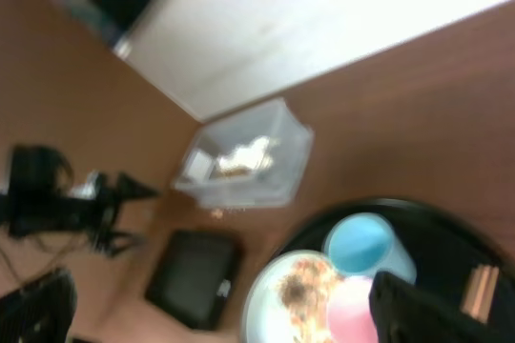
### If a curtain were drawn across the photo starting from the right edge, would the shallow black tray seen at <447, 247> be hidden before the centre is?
Yes

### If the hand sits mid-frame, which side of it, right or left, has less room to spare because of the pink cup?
Right

